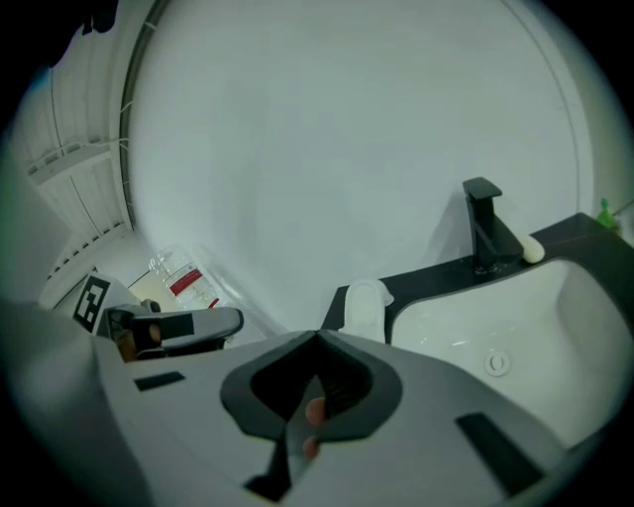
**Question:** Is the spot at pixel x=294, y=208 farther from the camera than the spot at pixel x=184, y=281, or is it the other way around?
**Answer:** spot at pixel x=184, y=281

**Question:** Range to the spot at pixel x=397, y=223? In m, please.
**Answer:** 0.30

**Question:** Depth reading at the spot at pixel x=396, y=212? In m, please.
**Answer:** 0.29

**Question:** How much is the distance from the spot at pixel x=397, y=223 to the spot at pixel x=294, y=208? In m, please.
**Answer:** 0.25

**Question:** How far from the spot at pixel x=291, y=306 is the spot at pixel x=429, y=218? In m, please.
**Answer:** 0.60

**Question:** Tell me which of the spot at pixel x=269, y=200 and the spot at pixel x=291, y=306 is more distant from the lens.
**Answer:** spot at pixel x=291, y=306

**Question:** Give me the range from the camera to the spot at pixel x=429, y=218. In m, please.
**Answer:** 0.26

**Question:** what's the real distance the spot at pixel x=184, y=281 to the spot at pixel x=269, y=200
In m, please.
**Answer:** 0.65

